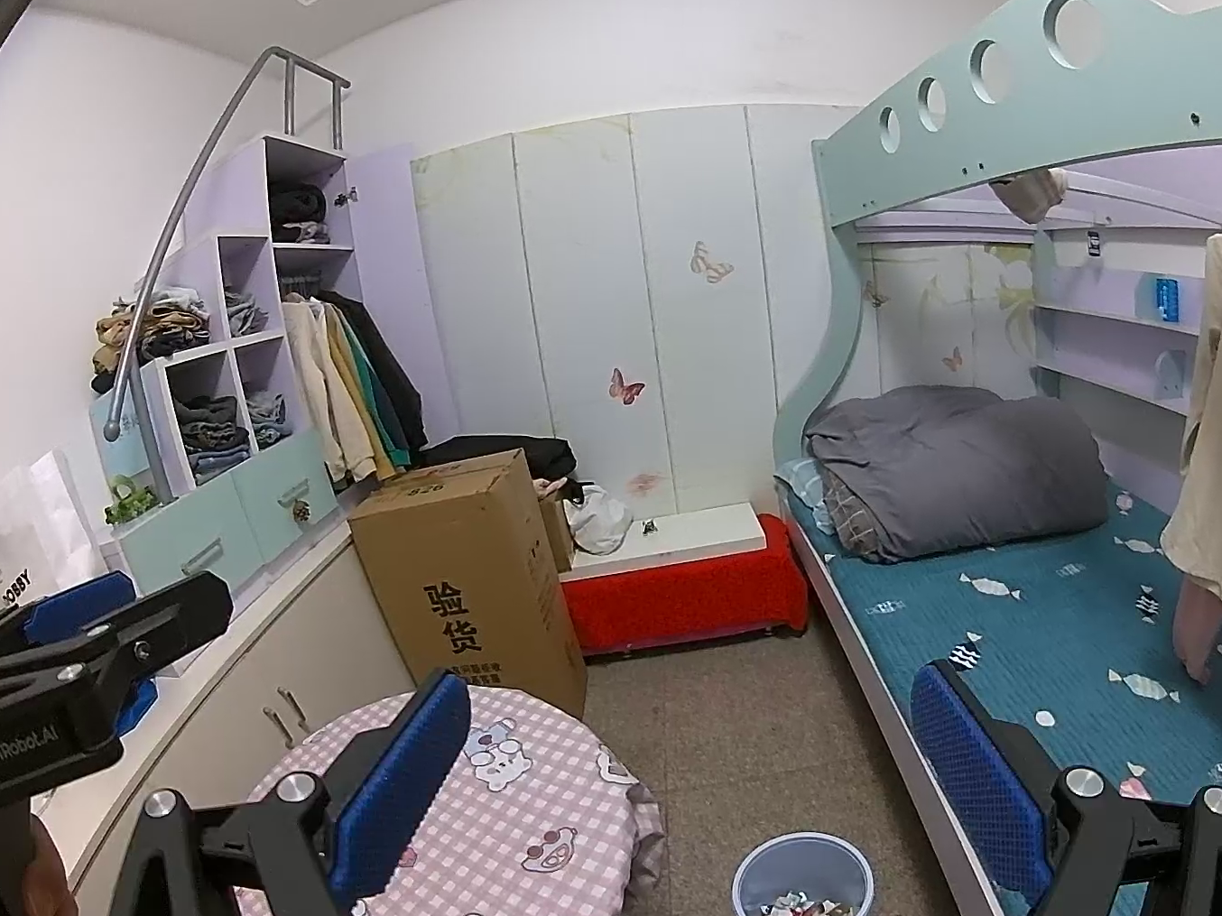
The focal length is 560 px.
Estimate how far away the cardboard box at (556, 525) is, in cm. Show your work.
True span ≈ 24.3 cm
Edges: (549, 498), (568, 569)
Span in the image = √((568 - 549)² + (569 - 498)²) = 73 px
Distance = focal length · true span / span in the image = 560 · 24.3 / 73 = 186.4 cm
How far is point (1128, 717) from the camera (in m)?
0.752
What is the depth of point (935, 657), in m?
1.071
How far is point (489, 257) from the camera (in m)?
1.692
